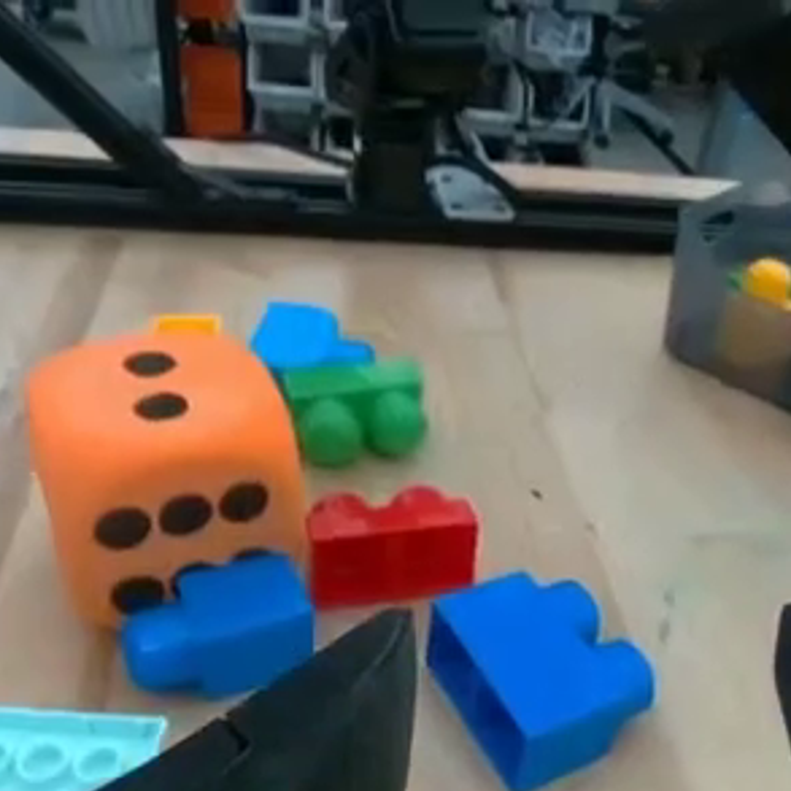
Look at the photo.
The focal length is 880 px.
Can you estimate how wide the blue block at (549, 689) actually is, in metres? The width across the blue block at (549, 689) works out to 0.058 m.
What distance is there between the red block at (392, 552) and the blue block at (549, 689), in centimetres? The blue block at (549, 689) lies at a distance from the red block at (392, 552) of about 8.6 cm.
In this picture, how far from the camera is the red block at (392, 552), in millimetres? From the viewpoint of this photo, the red block at (392, 552) is 327 mm away.
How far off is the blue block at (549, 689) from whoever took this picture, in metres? The depth of the blue block at (549, 689) is 0.275 m.
